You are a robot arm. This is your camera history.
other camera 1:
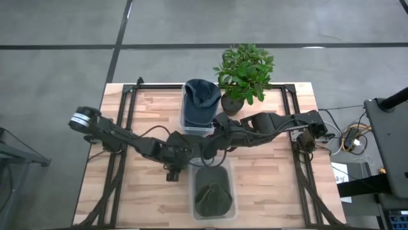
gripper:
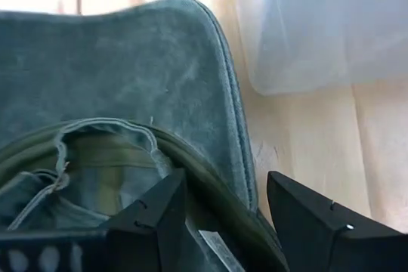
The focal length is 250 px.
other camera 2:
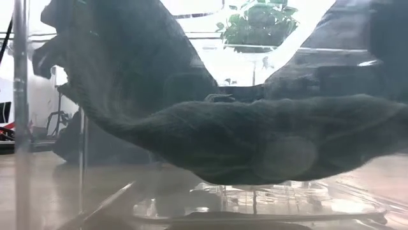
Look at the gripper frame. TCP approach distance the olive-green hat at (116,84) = 2.1in
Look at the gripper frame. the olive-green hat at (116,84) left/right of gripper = Left
